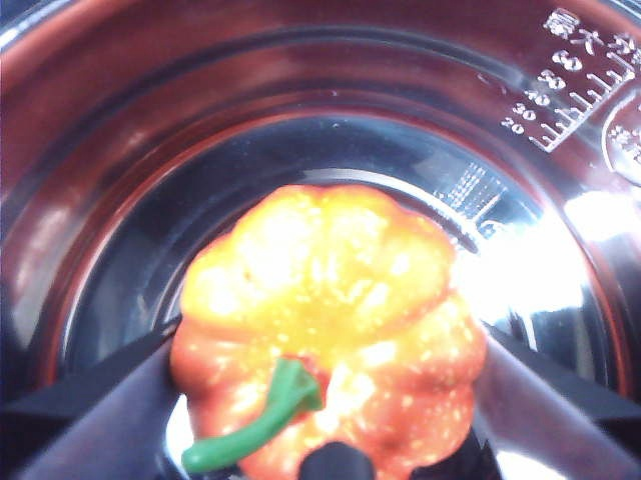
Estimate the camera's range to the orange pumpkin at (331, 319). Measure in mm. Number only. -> 98
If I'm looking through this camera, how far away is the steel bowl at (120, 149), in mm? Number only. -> 145
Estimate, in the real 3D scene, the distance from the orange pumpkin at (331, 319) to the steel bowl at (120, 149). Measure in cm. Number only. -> 9.4
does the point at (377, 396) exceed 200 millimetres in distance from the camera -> Nope.
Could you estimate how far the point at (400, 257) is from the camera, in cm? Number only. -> 10.3
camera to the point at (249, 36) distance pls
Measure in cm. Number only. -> 13.4
